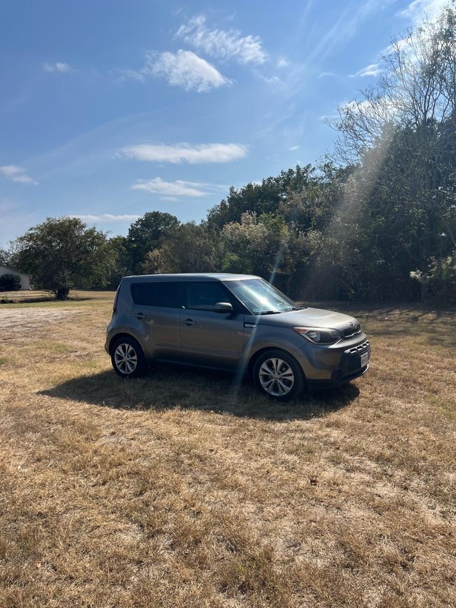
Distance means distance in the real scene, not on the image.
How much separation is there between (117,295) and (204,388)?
7.76 feet

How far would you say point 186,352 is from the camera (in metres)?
6.27

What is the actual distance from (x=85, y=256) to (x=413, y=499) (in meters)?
36.1

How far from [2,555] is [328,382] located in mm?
3819

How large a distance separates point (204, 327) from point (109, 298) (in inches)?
1122

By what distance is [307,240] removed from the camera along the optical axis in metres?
22.4

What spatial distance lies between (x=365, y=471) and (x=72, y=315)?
16055 millimetres

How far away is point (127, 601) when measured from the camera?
2.21 metres

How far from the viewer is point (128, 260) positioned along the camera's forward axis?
204 ft

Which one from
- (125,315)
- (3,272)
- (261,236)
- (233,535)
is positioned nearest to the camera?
(233,535)

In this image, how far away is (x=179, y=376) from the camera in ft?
22.2

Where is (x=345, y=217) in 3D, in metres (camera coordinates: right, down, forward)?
(5.91, -4.34, 20.67)

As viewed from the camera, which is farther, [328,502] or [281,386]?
[281,386]

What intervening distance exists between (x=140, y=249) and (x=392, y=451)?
206 feet

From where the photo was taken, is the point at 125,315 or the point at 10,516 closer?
the point at 10,516

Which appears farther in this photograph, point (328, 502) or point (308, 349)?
point (308, 349)

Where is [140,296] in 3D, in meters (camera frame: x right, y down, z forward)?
(-1.47, -0.13, 6.90)

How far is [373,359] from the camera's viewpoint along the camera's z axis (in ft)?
25.6

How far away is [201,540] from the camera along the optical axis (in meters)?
2.68

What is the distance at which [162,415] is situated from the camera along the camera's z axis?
199 inches

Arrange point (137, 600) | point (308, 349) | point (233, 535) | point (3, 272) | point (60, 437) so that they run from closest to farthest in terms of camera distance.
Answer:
point (137, 600) < point (233, 535) < point (60, 437) < point (308, 349) < point (3, 272)

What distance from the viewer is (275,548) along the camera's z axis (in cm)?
261

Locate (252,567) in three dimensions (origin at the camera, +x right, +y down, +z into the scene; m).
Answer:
(0.15, 1.56, 2.43)
